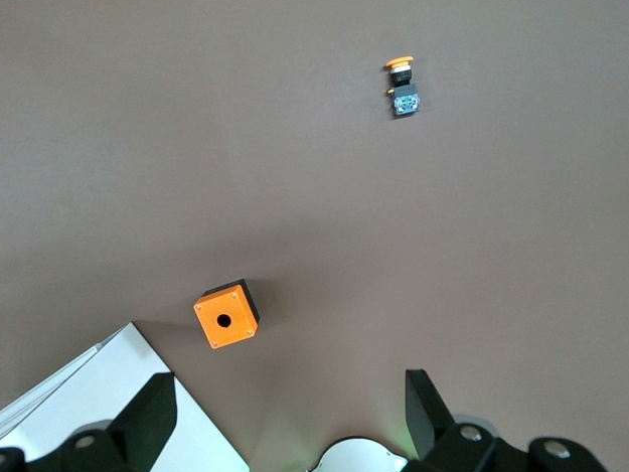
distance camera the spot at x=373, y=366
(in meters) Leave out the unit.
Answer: 0.670
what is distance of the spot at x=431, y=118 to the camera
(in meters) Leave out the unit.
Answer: 0.584
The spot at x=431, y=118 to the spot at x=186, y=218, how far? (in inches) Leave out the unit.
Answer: 16.2
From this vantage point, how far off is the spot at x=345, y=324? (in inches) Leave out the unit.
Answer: 25.8
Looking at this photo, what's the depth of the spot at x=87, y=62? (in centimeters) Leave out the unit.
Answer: 57.8
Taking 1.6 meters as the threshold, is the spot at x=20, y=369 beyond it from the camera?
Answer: no
